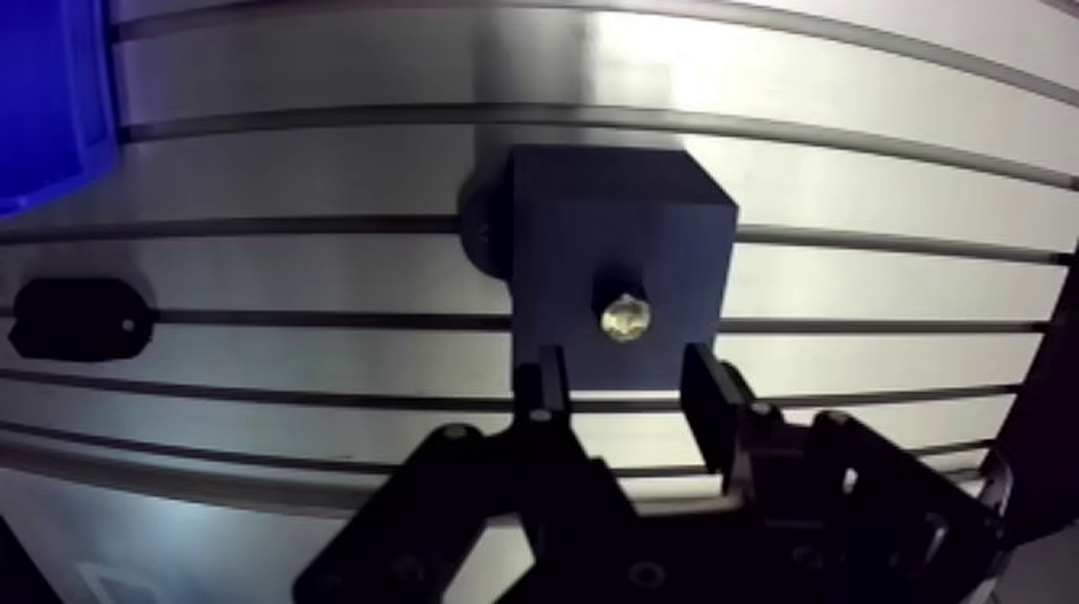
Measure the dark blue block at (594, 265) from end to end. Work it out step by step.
Physical size ≈ 9.7 cm
Edges: (587, 391), (601, 146)
Apparent size = √((601 - 587)² + (391 - 146)²) = 245 px
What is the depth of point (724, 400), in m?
0.142
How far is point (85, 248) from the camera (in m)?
0.272
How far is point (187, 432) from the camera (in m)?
0.332
